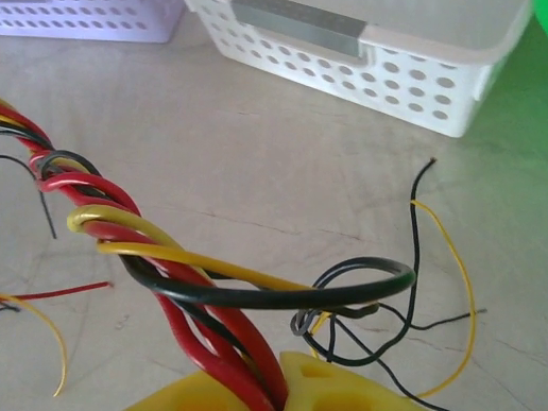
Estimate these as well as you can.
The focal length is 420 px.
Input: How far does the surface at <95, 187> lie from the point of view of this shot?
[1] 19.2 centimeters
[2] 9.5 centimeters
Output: 2
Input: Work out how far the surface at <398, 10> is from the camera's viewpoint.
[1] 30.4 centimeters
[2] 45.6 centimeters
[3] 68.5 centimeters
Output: 1
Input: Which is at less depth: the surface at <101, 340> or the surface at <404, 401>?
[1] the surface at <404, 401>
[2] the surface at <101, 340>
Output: 1
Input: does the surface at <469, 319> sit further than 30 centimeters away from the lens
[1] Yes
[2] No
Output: 2
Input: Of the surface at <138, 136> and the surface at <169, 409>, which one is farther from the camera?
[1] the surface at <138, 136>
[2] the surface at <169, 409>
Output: 1
